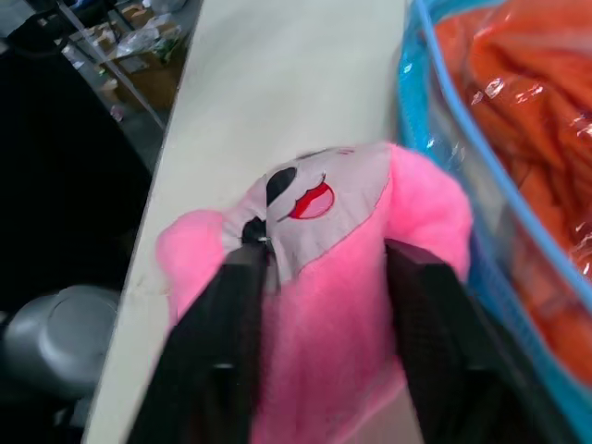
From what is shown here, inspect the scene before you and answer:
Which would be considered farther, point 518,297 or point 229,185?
point 229,185

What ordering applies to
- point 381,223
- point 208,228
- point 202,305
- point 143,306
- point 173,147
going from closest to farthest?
point 202,305
point 381,223
point 208,228
point 143,306
point 173,147

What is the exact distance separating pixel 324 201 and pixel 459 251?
39 millimetres

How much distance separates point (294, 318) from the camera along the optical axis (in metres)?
0.08

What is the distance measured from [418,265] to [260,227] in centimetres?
4.3

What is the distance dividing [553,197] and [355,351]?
7.5 centimetres

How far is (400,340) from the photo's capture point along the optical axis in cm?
7.8

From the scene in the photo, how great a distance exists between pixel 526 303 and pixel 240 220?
0.08 metres

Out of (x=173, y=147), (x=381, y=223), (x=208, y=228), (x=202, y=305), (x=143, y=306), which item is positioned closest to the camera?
(x=202, y=305)

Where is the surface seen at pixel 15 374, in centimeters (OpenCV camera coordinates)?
(-20.7, 11.7, 27.1)

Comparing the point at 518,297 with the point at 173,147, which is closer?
the point at 518,297

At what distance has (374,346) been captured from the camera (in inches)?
3.17

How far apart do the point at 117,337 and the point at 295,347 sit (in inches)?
3.94

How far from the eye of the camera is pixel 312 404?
7.7cm

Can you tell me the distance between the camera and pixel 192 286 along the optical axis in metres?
0.10

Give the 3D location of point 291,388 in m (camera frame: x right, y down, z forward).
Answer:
(0.000, 0.035, 0.076)

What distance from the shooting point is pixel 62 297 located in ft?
0.98

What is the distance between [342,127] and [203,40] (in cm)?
21.1

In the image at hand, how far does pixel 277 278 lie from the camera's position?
8.2 cm

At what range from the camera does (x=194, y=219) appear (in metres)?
0.12

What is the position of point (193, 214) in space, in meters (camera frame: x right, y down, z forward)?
(-0.034, -0.002, 0.129)

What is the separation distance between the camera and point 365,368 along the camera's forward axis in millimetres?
80

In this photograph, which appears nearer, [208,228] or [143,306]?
[208,228]
